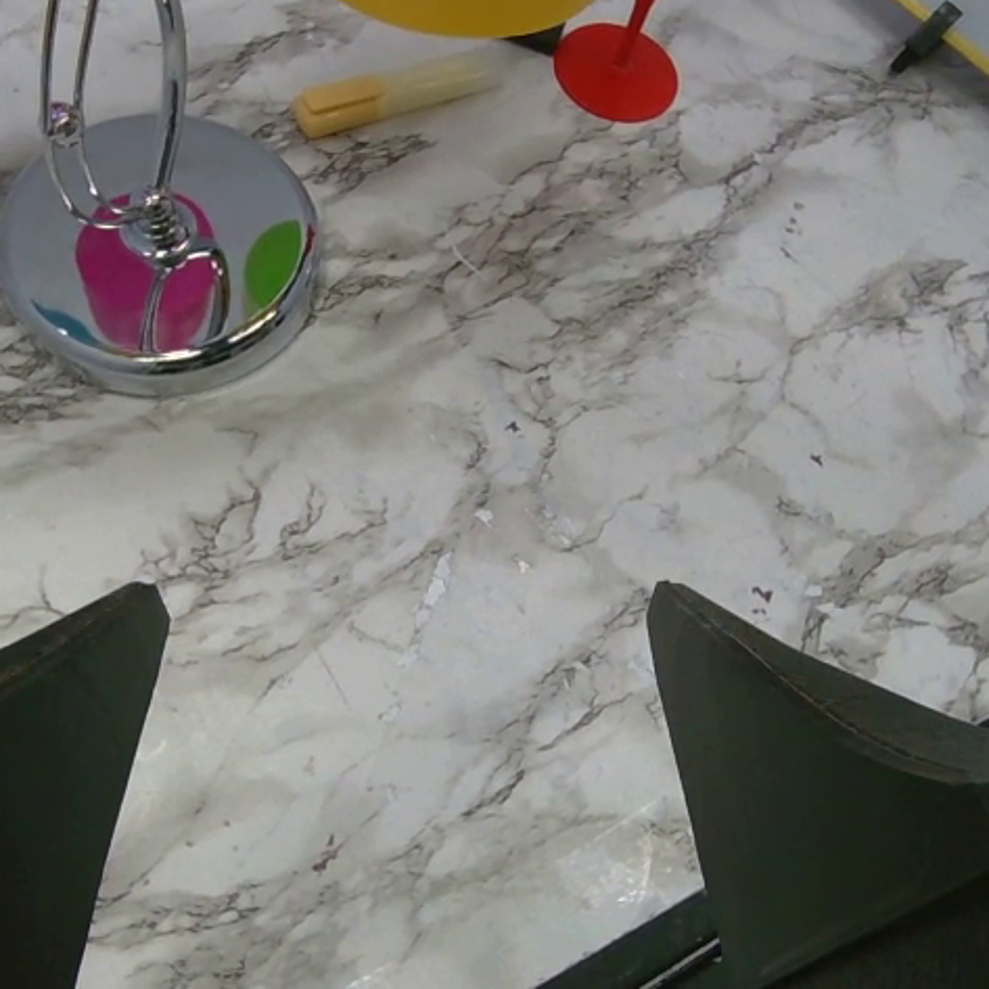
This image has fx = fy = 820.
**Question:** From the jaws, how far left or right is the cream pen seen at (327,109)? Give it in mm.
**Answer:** 52 millimeters to the left

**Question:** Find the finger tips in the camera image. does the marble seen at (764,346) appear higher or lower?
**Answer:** higher

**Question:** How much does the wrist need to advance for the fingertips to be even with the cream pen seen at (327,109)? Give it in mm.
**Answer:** 336 millimeters

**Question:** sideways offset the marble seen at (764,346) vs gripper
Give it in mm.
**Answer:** 173 millimeters to the right

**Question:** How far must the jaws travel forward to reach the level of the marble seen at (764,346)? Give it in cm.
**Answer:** 25.0 centimeters

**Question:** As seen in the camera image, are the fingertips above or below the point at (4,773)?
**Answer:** above

